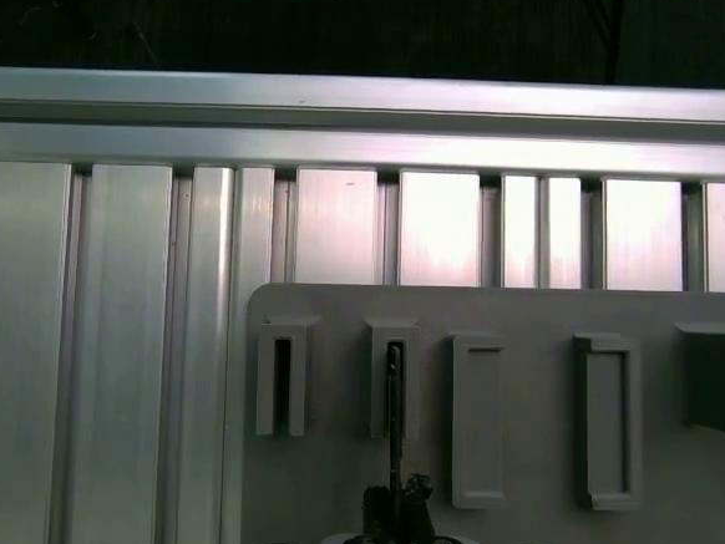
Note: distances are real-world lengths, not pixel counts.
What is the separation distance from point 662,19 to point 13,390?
50.42 inches

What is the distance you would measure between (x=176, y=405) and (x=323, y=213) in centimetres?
9.1

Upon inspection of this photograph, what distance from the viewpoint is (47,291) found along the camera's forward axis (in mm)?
182

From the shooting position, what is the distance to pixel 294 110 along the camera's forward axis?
0.19 metres

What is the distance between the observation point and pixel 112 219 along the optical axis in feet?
0.61

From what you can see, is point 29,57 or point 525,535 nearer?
point 525,535

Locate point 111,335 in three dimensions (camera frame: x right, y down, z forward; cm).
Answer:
(-9.4, 2.4, 18.2)

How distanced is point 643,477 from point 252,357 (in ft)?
0.49

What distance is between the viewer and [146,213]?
187mm

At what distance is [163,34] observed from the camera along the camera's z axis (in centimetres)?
98.9

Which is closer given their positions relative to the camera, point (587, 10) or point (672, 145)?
point (672, 145)

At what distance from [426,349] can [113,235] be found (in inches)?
4.94

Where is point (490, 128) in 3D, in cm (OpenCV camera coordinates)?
(5.0, -5.6, 19.5)

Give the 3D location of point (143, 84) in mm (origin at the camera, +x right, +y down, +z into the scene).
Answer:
(-84, -73, 189)

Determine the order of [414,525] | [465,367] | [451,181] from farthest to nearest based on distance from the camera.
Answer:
[451,181]
[465,367]
[414,525]

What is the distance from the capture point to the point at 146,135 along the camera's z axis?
0.619ft

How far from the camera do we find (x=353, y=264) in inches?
7.36

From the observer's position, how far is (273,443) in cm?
17.6

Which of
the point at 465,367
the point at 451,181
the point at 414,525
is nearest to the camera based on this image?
the point at 414,525

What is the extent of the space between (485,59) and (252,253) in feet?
3.19

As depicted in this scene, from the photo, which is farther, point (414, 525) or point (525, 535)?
point (525, 535)

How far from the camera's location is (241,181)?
189 millimetres
